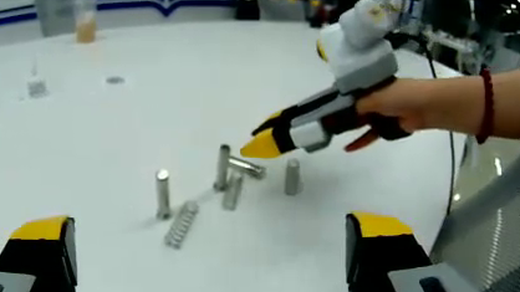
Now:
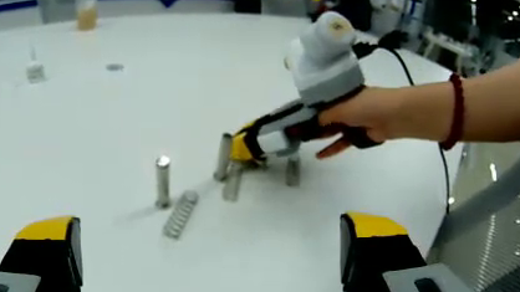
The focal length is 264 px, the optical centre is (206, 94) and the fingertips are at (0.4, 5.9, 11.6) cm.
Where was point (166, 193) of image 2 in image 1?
[166, 204]
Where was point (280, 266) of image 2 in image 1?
[281, 273]
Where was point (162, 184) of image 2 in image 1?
[162, 196]
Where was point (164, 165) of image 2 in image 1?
[164, 178]
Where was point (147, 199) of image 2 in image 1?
[148, 210]
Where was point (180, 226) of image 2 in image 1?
[181, 236]
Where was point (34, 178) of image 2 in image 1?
[36, 190]
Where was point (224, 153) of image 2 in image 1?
[222, 163]
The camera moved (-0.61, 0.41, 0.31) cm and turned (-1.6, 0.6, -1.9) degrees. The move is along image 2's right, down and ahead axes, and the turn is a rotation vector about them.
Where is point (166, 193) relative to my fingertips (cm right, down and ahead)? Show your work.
Match in image 1: (166, 204)
Lens distortion: small
Without the rotation = (166, 204) rotated by (1.6, -0.6, 1.9) degrees = (160, 194)
Parallax in x = 160 - 166 = -6 px, too small to triangulate
Depth ≈ 23.1 cm
Right of the camera ≈ -3.7 cm
Down from the camera ≈ 9.2 cm
From the fingertips = (right, down, depth) - fingertips = (-3.7, 9.2, 23.1) - (0.4, 5.9, 11.6) = (-4.1, 3.3, 11.5) cm
Between the fingers? no
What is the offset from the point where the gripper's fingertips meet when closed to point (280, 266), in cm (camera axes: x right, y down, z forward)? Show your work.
Match in image 1: (281, 273)
Lens distortion: too large to triangulate
Depth ≈ 18.7 cm
Right of the camera ≈ 6.4 cm
Down from the camera ≈ 14.9 cm
From the fingertips = (right, down, depth) - fingertips = (6.4, 14.9, 18.7) - (0.4, 5.9, 11.6) = (6.0, 9.0, 7.1) cm
Between the fingers? no
